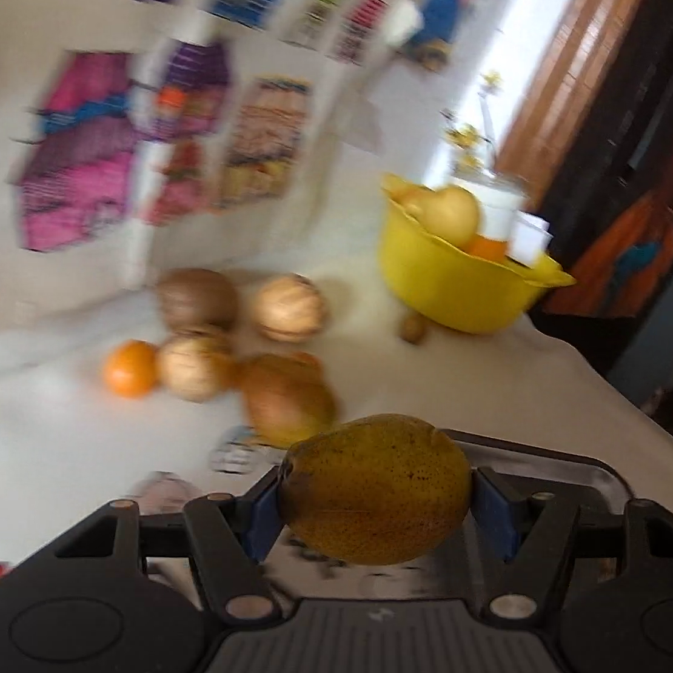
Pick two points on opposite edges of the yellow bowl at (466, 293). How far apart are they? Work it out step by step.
Real span ≈ 16.0 cm
Opposite edges: (380, 249), (532, 303)
Span in the image = sqrt((532 - 380)^2 + (303 - 249)^2) = 161 px
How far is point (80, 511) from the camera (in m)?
0.17
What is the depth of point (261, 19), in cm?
20.3
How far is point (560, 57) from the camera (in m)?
0.41
